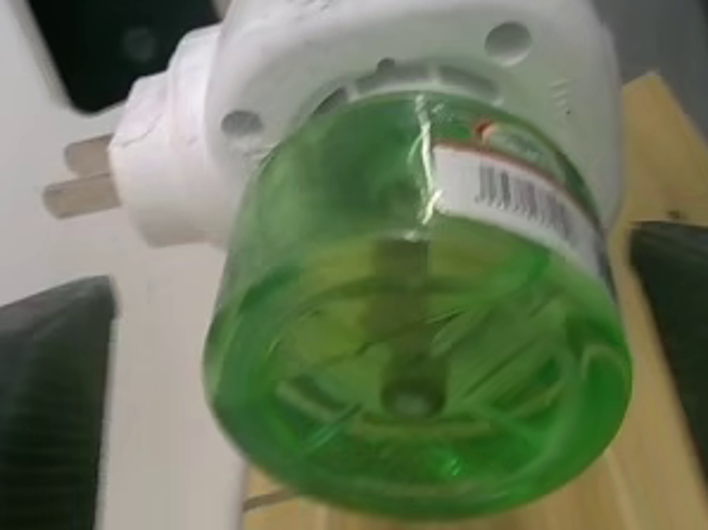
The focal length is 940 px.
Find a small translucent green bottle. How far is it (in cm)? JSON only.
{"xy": [419, 357], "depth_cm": 9.4}
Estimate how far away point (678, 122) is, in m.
0.510
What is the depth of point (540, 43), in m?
0.109
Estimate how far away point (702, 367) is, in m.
0.091
